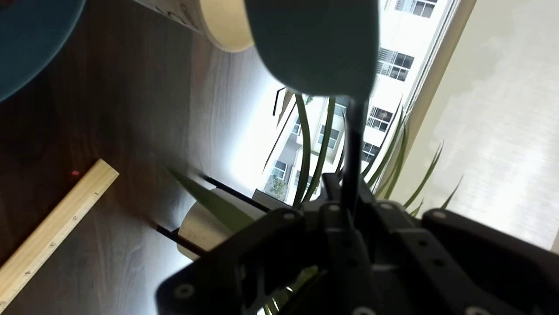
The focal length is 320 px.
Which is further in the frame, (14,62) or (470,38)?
(470,38)

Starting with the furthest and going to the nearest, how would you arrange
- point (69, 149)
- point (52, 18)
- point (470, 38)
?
point (470, 38) > point (69, 149) > point (52, 18)

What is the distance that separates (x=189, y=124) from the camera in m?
0.373

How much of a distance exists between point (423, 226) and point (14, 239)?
0.283m

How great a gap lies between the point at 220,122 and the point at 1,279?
0.270m

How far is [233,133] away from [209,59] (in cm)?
14.2

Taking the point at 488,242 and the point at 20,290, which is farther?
the point at 20,290

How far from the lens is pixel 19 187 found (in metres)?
0.228

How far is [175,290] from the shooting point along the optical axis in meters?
0.084

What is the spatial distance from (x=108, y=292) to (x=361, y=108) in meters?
0.379

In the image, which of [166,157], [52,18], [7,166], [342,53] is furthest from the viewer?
[166,157]

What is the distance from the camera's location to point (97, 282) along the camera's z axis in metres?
0.343

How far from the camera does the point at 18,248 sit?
0.245 m

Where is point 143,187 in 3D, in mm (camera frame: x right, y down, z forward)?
(-151, 32, 348)

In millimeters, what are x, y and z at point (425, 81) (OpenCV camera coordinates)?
(419, -227, 937)

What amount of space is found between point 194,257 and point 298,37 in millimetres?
348

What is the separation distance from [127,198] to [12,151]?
129mm

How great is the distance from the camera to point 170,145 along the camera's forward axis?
359 millimetres

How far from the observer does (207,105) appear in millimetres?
390

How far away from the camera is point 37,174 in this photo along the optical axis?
236mm

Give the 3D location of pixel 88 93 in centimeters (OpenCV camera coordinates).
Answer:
(-14.8, -5.0, 24.6)

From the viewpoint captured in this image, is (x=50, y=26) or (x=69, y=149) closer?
(x=50, y=26)

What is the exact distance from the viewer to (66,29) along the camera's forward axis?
0.492ft
